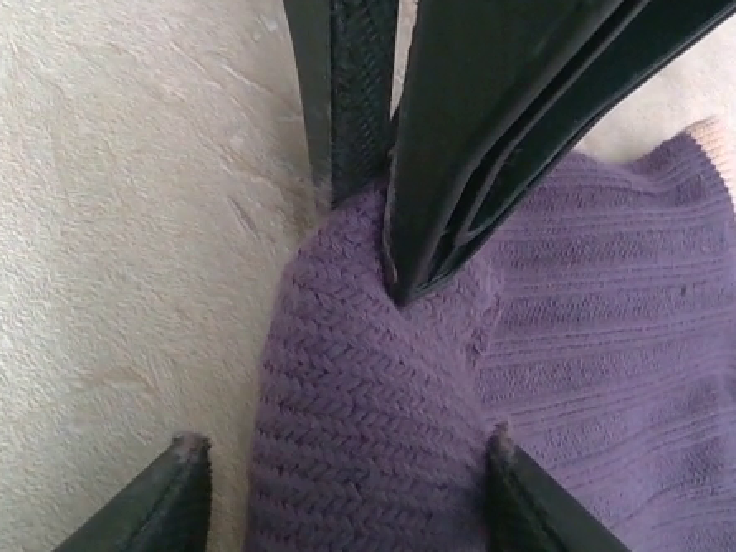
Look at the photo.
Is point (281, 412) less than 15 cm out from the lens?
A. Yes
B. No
A
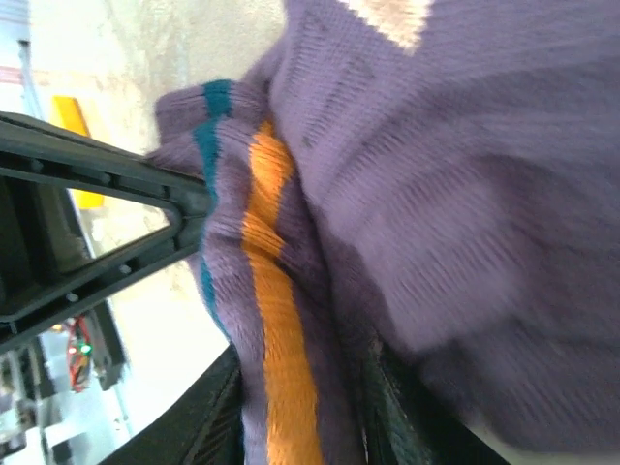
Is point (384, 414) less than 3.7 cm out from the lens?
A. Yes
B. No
B
